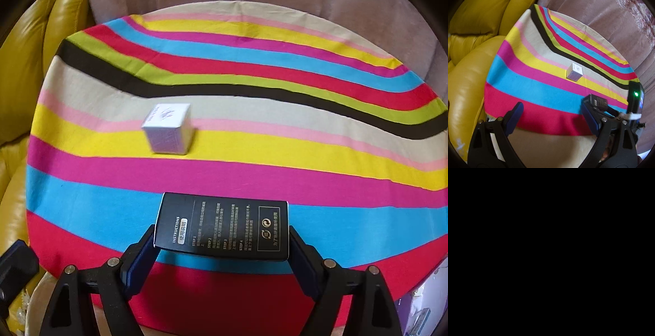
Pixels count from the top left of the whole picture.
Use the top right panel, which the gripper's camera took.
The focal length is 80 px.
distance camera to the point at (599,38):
18.2 inches
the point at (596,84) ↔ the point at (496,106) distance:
13.9 inches
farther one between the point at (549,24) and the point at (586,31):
the point at (586,31)
